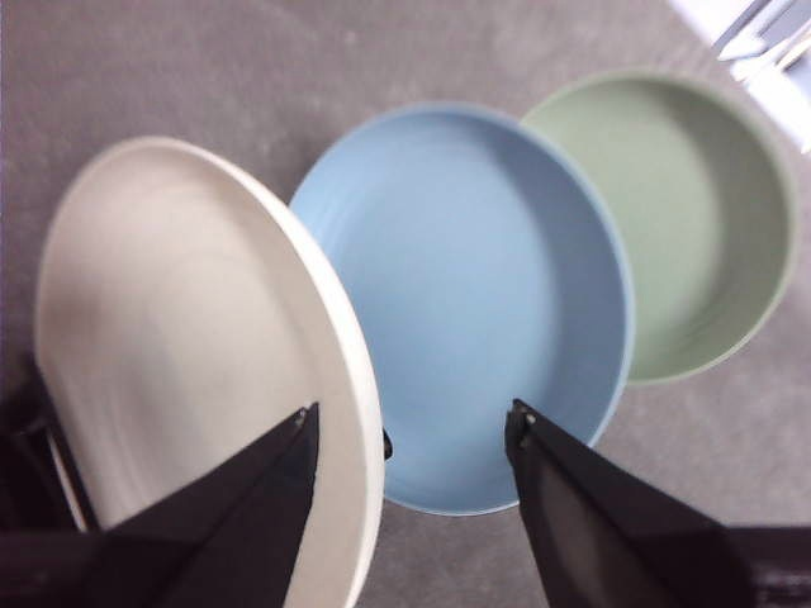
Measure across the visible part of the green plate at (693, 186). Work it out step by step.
True span ≈ 17.4 cm
Edge pixels: (623, 73), (737, 347)
Span in pixels = √((737 − 623)² + (347 − 73)²) = 297 px
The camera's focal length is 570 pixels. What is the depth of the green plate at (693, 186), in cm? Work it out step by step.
Depth = focal length × true span ÷ span in pixels = 570 × 17.4 ÷ 297 = 33.4 cm
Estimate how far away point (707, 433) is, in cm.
45.4
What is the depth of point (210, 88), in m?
0.432
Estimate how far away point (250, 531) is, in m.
0.090
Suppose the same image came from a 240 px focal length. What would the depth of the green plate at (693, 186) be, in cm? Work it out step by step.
Depth = focal length × true span ÷ span in pixels = 240 × 17.4 ÷ 297 = 14.1 cm
